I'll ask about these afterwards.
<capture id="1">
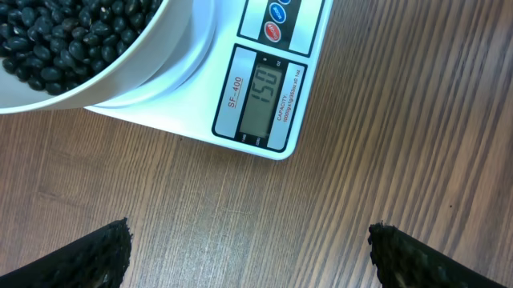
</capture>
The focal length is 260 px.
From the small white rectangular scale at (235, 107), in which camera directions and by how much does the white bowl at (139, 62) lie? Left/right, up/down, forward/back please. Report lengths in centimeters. left by 3.7 centimeters; up by 1.0 centimeters; back by 7.2 centimeters
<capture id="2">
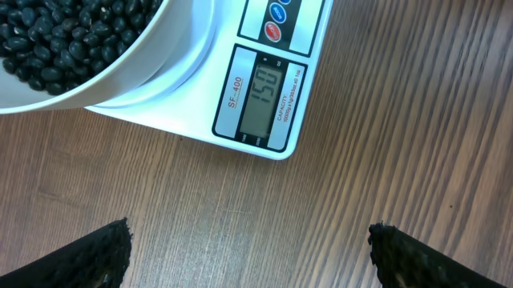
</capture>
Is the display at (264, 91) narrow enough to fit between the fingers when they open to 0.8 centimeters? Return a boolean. false
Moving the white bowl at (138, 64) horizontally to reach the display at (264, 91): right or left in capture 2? right
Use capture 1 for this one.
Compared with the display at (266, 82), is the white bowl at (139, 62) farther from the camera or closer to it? closer
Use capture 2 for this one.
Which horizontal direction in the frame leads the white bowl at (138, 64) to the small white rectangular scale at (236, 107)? right
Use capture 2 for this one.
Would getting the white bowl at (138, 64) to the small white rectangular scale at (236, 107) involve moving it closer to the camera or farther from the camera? farther
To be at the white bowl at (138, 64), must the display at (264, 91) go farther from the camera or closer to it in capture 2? closer
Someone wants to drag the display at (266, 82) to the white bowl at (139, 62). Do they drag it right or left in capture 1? left
